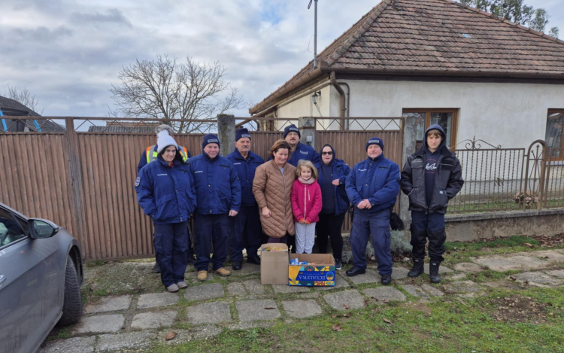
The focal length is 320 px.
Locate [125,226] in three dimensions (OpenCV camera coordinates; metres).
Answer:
(-2.25, 0.72, 4.57)

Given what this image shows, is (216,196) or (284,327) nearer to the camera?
(284,327)

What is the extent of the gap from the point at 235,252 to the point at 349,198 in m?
1.78

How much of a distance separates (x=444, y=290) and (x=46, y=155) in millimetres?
5393

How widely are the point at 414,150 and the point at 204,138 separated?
3.31 meters

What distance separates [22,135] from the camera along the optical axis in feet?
13.6

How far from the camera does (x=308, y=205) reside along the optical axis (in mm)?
4133

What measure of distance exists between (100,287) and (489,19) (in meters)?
12.6

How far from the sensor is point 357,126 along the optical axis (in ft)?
26.3

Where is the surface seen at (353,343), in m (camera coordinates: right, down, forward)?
(0.63, 1.46, 2.79)

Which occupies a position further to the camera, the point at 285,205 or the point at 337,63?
the point at 337,63

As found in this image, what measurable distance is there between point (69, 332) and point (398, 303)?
330cm

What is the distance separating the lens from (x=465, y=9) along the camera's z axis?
10531mm

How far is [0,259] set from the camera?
6.61ft

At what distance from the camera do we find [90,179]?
4391 mm

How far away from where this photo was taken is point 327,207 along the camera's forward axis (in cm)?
426

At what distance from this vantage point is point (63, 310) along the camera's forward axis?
296cm

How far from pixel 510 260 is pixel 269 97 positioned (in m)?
9.33

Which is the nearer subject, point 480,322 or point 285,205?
point 480,322

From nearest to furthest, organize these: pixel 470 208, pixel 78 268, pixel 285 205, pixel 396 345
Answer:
1. pixel 396 345
2. pixel 78 268
3. pixel 285 205
4. pixel 470 208

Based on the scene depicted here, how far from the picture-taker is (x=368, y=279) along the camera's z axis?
4152 millimetres

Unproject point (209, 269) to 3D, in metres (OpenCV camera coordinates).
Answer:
(-1.01, 1.30, 4.45)

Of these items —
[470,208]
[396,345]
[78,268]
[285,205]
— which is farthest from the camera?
[470,208]
